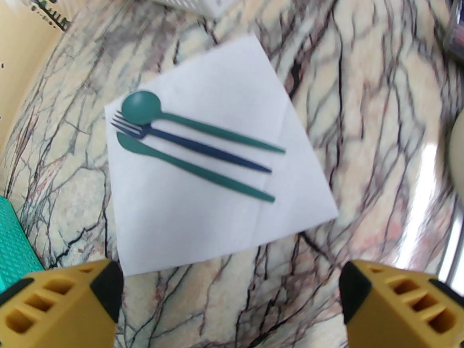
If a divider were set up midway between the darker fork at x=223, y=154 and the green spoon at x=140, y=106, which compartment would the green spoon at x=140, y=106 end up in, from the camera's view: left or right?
left
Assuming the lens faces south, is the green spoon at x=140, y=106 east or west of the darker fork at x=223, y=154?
east
